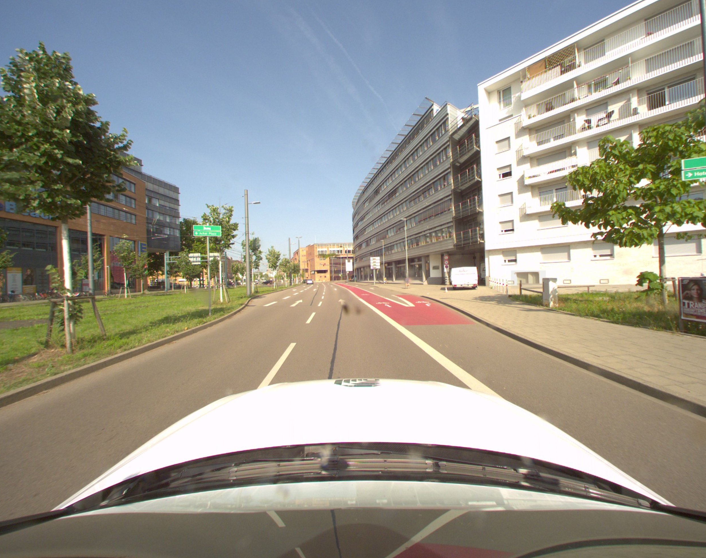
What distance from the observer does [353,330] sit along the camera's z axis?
26.4 ft

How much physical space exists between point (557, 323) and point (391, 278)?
159ft

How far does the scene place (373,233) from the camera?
2490 inches

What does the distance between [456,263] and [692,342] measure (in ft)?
120

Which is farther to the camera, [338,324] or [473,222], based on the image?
[473,222]

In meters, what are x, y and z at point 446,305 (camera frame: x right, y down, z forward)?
(4.98, 1.38, 14.74)

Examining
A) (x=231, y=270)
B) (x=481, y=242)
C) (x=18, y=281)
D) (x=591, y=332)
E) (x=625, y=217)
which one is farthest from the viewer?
(x=231, y=270)

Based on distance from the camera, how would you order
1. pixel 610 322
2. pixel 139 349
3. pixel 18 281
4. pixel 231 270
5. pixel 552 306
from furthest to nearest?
pixel 231 270
pixel 18 281
pixel 552 306
pixel 610 322
pixel 139 349

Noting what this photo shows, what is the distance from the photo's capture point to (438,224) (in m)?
36.1

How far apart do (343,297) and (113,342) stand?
17.5m

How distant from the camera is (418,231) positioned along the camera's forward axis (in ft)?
136

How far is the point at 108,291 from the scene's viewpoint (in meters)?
41.5

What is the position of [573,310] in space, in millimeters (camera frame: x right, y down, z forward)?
(7236, 1004, 9059)

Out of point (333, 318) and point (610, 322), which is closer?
point (610, 322)

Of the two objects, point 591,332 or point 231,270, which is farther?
point 231,270

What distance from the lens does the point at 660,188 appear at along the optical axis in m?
7.50

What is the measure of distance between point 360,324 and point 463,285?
18.1 m

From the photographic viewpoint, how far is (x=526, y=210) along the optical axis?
26.1m

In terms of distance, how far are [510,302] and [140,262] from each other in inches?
2145

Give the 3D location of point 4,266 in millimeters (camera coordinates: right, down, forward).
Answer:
(-33429, -1147, 26495)

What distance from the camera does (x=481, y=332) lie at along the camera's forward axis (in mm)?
7428

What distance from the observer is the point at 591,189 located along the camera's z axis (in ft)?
28.5

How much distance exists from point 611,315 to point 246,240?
80.9 feet
